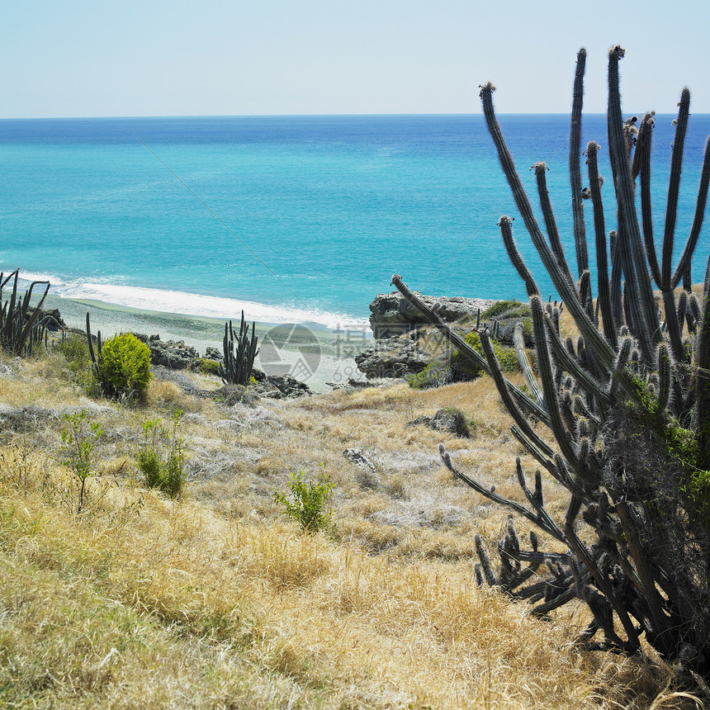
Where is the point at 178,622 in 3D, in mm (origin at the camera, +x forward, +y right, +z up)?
(3236, -990, -1500)

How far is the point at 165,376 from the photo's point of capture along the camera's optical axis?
578 inches

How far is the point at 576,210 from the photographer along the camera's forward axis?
4.00 metres

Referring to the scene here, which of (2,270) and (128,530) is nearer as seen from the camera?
(128,530)

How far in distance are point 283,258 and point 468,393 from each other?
37934 mm

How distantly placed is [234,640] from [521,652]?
5.63 feet

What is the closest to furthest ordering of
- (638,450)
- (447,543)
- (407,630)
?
1. (638,450)
2. (407,630)
3. (447,543)

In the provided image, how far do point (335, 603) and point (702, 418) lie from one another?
8.45ft

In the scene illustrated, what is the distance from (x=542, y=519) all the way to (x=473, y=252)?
48.5 meters

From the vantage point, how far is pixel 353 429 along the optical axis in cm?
1172

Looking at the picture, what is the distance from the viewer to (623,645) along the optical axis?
11.5ft

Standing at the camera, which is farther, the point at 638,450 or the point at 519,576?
the point at 519,576

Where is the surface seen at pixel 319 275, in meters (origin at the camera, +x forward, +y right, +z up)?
(44.69, -2.78, 6.18)

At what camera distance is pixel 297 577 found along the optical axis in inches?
169

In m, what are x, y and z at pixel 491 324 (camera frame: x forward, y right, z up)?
(19.88, 4.71, 1.04)

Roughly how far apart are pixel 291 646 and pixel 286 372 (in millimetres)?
18732

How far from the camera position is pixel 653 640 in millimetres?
3482

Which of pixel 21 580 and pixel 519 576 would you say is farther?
pixel 519 576

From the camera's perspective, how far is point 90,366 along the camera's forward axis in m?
12.6

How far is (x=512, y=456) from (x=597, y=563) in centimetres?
606

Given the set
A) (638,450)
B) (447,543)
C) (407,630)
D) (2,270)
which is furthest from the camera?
(2,270)

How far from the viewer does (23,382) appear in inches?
407

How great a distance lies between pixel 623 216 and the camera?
358 cm
